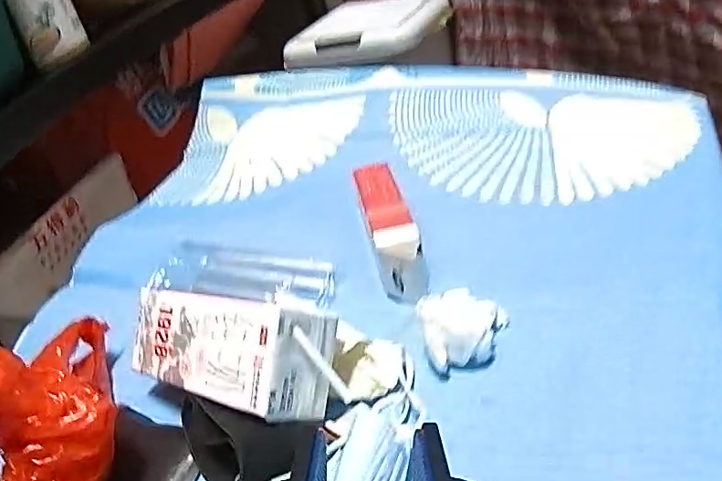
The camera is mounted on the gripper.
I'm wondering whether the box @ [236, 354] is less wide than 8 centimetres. Yep.
